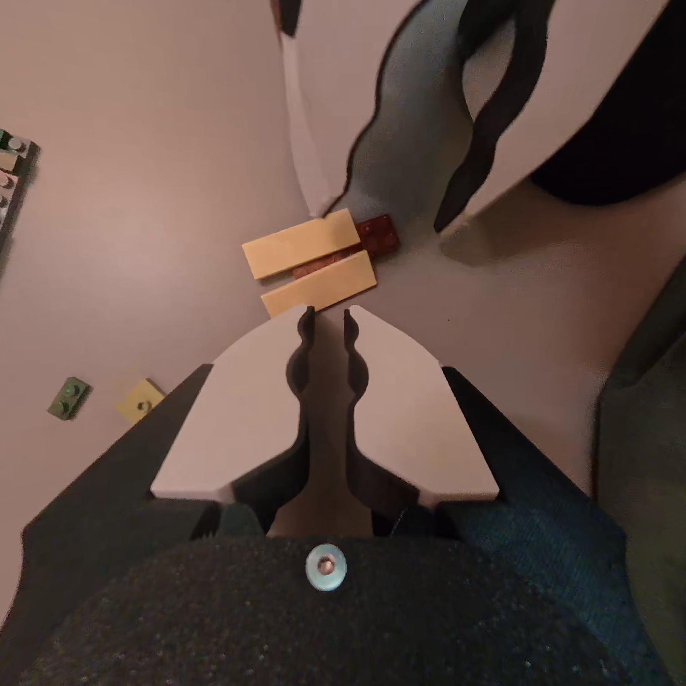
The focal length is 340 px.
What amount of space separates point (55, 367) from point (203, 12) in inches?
6.64

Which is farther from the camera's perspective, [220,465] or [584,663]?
[220,465]

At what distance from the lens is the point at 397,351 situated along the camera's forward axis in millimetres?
102

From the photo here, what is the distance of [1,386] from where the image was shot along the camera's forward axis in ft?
0.440

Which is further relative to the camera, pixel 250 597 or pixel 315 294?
pixel 315 294

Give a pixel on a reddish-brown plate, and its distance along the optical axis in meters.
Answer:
[379,233], 0.149 meters

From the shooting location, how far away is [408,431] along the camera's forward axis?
0.250 feet

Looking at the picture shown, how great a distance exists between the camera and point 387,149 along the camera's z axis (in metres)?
0.154

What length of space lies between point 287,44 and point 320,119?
1.7 centimetres

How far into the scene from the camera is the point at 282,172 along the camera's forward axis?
0.149 m

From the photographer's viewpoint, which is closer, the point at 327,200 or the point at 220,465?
the point at 220,465

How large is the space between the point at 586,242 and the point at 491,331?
0.209 ft

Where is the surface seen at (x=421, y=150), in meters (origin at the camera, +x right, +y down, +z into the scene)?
(0.036, -0.090, 0.156)

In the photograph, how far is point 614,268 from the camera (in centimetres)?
16.4

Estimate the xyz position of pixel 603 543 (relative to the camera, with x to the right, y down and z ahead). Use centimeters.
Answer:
(4.3, 3.3, 5.9)

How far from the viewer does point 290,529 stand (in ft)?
0.478

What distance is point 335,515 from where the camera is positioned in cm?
14.8

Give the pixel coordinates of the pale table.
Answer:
(125, 60)

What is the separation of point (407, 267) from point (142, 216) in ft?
0.387
